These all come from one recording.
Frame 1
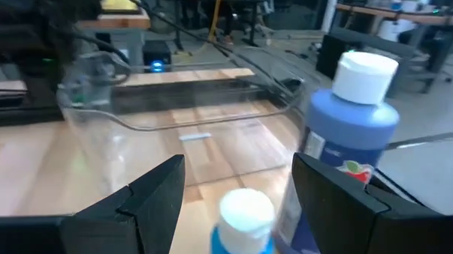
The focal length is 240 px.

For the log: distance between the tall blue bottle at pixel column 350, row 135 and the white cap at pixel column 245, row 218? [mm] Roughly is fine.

71

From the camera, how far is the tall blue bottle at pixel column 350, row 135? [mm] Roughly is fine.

132

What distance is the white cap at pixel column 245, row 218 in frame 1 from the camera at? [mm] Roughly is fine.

116

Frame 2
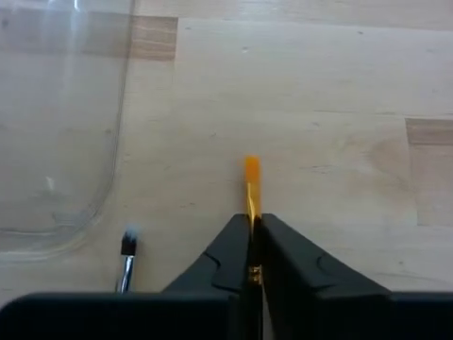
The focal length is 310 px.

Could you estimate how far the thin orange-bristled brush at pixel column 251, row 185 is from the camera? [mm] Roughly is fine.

108

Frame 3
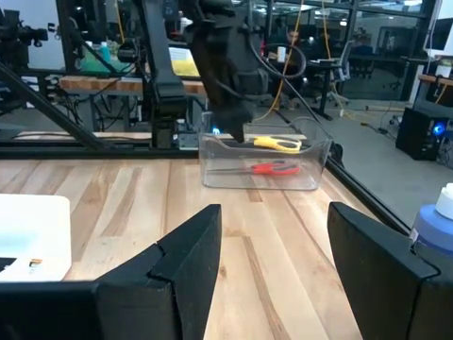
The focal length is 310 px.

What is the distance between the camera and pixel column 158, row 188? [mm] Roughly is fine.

587

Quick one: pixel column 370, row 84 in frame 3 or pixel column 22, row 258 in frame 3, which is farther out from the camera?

pixel column 370, row 84 in frame 3

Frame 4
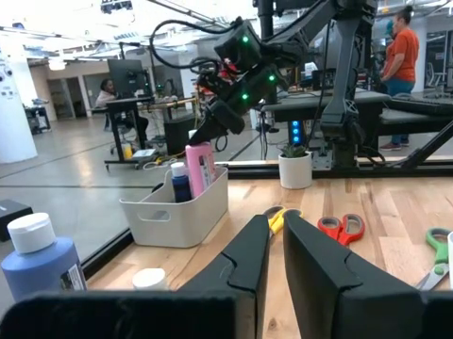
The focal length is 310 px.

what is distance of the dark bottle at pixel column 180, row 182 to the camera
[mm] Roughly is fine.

600

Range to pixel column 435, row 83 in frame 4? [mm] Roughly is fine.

4436

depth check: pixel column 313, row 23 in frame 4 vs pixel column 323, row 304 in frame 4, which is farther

pixel column 313, row 23 in frame 4

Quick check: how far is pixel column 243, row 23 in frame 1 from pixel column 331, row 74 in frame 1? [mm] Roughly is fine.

1941

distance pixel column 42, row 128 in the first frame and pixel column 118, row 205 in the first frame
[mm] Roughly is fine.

359

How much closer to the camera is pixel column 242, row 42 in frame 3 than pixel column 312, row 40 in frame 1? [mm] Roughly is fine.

4098

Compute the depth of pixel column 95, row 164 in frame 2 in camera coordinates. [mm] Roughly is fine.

109

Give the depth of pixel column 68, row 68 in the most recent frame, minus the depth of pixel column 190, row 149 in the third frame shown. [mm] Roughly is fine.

4690

